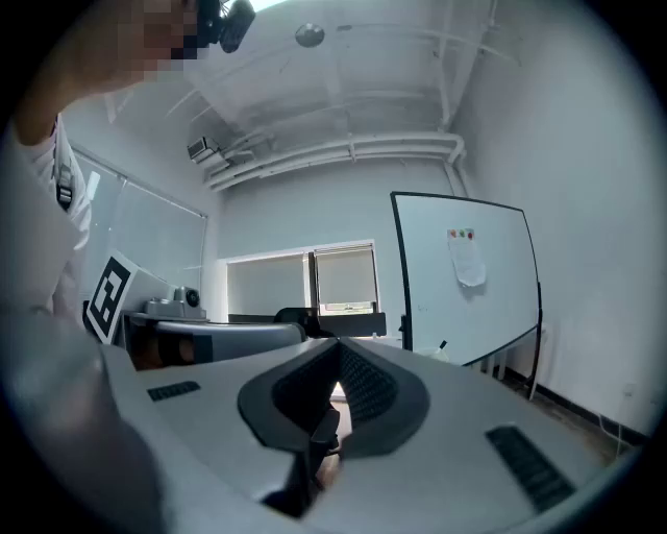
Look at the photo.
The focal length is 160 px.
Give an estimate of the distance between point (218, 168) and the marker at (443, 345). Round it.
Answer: 3.0 m.
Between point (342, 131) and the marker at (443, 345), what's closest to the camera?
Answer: The marker at (443, 345).
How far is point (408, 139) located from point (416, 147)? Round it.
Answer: 0.2 m.
